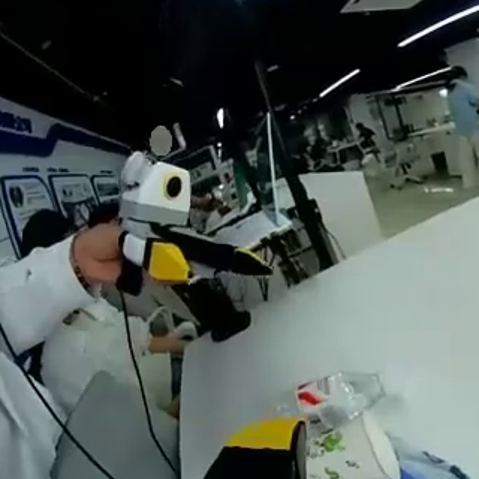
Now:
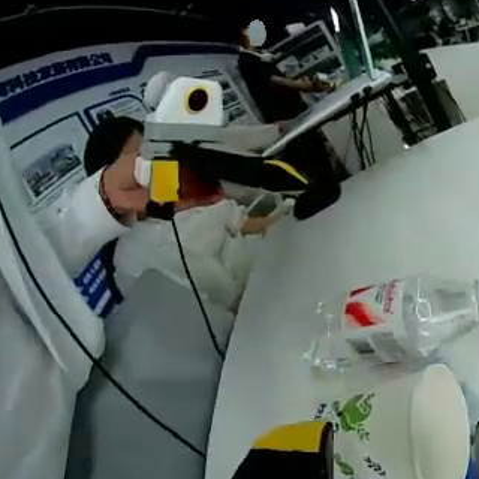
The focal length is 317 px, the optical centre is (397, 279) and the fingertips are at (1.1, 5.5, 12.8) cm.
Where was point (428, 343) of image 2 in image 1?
[355, 411]
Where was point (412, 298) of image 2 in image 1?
[341, 385]
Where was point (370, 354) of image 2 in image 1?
[317, 423]
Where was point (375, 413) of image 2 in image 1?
[346, 437]
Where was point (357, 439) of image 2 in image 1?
[337, 452]
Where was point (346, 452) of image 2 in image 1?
[332, 464]
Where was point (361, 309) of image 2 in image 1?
[310, 395]
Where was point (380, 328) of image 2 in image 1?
[325, 404]
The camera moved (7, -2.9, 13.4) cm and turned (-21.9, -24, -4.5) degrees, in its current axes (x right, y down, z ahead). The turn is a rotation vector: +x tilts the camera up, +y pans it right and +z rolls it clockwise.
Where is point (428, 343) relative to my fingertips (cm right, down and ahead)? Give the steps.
Match in image 1: (355, 411)
Lens distortion: too large to triangulate
Depth ≈ 20.8 cm
Right of the camera = (x − centre x) × depth ÷ focal length = (428 − 397) × 20.8 ÷ 317 = 2.0 cm
Down from the camera = (y − centre y) × depth ÷ focal length = (343 − 279) × 20.8 ÷ 317 = 4.2 cm
Offset = (right, down, depth) − fingertips = (2.0, 4.2, 20.8) − (1.1, 5.5, 12.8) = (0.9, -1.3, 8.0) cm
Is that point where the fingertips would close? no
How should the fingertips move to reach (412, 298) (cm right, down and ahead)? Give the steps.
Match in image 1: (341, 385)
Lens distortion: too large to triangulate
Depth ≈ 21.1 cm
Right of the camera = (x − centre x) × depth ÷ focal length = (412 − 397) × 21.1 ÷ 317 = 1.0 cm
Down from the camera = (y − centre y) × depth ÷ focal length = (298 − 279) × 21.1 ÷ 317 = 1.3 cm
Offset = (right, down, depth) − fingertips = (1.0, 1.3, 21.1) − (1.1, 5.5, 12.8) = (-0.1, -4.2, 8.3) cm
Is that point where the fingertips would close? no
